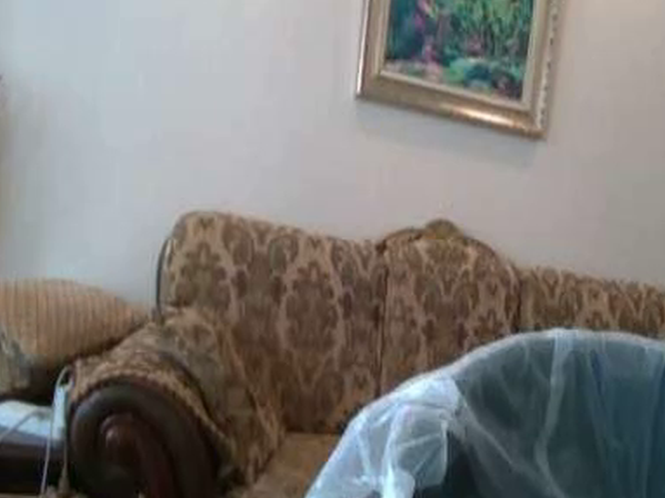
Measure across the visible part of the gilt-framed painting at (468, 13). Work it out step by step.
Real size ≈ 80.0 cm
Opposite edges: (367, 2), (555, 24)
Apparent size = √((555 − 367)² + (24 − 2)²) = 189 px
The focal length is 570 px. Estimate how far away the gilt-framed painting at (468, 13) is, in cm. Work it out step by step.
Distance = focal length × real size / apparent size = 570 × 80.0 / 189 = 241.3 cm
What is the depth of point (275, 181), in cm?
219.1
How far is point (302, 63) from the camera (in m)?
2.177
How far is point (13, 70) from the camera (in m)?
1.955
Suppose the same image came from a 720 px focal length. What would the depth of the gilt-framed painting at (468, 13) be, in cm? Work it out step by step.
Distance = focal length × real size / apparent size = 720 × 80.0 / 189 = 304.8 cm
